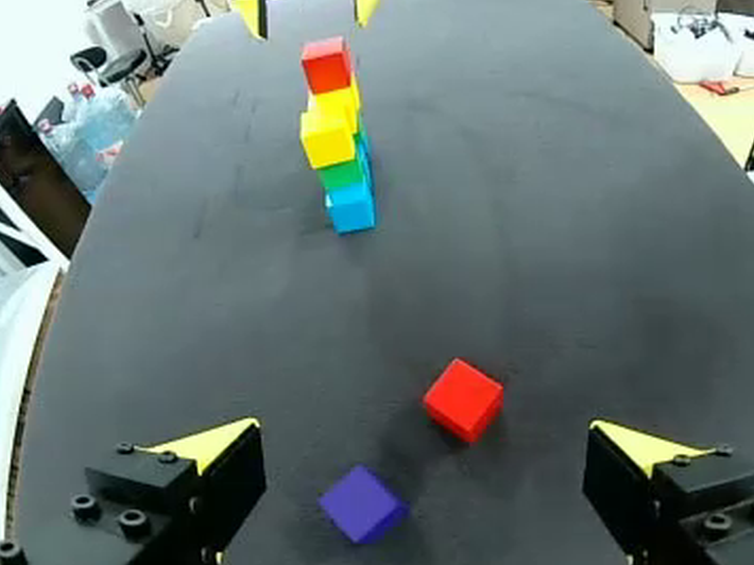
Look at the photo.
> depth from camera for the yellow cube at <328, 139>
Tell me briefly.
Seen from the camera, the yellow cube at <328, 139> lies at a depth of 28.3 cm.
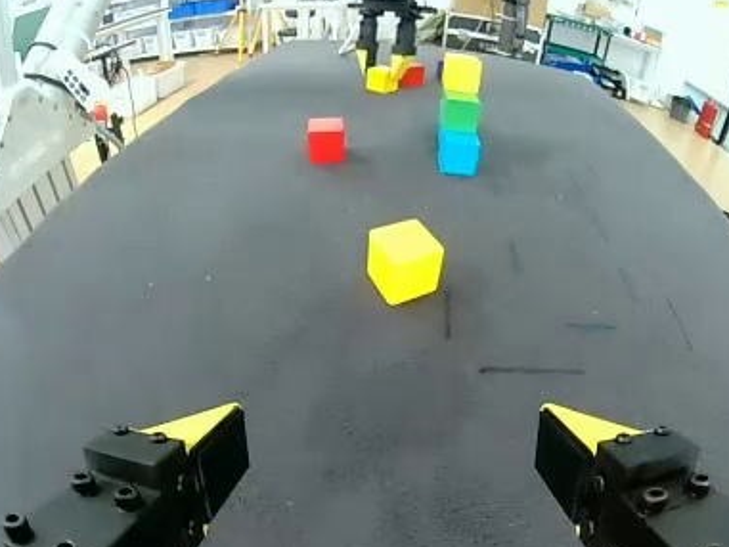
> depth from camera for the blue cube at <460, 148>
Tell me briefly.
Seen from the camera, the blue cube at <460, 148> lies at a depth of 32.1 cm.
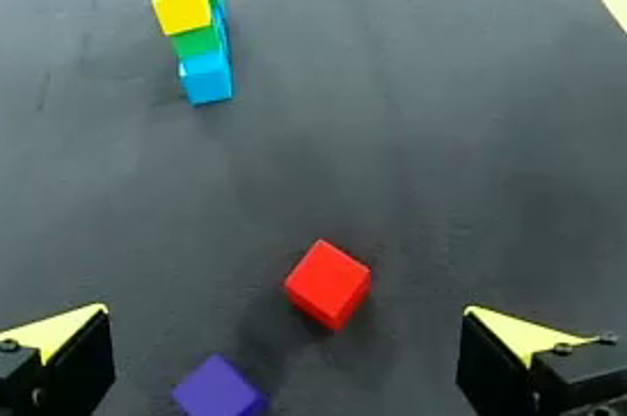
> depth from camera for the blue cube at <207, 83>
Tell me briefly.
Seen from the camera, the blue cube at <207, 83> lies at a depth of 32.7 cm.
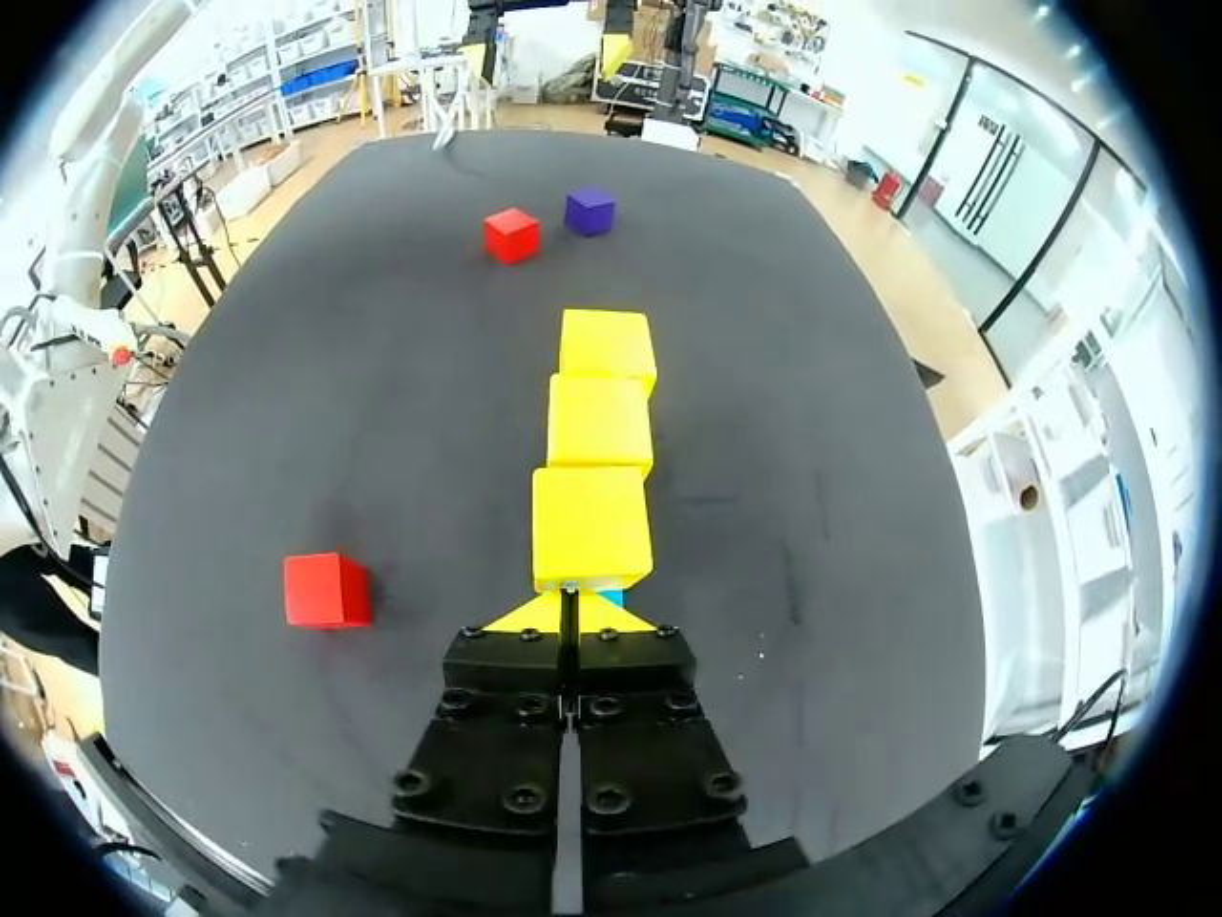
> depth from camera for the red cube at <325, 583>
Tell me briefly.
Seen from the camera, the red cube at <325, 583> lies at a depth of 13.4 cm.
